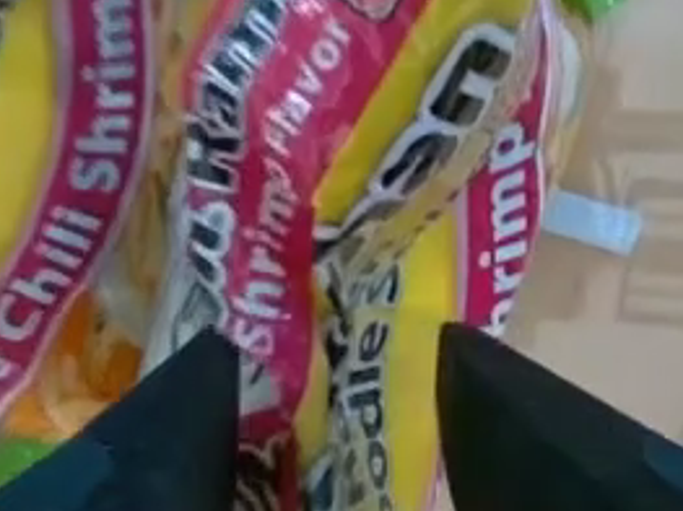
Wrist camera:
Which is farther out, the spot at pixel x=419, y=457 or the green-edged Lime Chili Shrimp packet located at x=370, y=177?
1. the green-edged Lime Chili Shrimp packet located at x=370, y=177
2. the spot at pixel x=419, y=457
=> 2
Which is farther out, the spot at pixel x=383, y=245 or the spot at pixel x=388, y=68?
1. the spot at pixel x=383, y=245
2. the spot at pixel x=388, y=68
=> 1
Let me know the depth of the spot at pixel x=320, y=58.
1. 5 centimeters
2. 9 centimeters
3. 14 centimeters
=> 2
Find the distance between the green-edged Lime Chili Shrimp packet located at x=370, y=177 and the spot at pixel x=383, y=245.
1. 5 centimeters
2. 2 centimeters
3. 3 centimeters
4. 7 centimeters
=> 2
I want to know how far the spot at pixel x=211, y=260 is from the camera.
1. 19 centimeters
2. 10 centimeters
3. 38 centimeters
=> 2
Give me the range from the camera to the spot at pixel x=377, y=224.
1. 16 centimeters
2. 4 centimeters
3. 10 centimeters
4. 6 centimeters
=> 3
